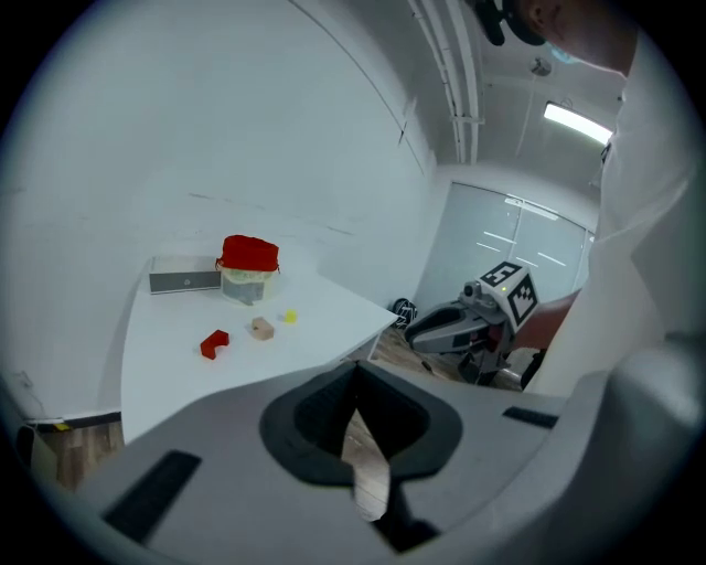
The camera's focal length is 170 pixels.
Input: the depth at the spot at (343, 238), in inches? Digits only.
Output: 44.4
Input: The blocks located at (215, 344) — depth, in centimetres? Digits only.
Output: 27.5
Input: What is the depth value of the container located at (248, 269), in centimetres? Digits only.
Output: 43.7
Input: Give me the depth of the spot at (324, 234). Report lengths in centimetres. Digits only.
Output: 98.5
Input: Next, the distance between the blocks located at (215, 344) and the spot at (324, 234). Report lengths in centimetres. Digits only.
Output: 83.1
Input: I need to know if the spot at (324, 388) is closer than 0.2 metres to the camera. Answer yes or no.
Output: Yes.
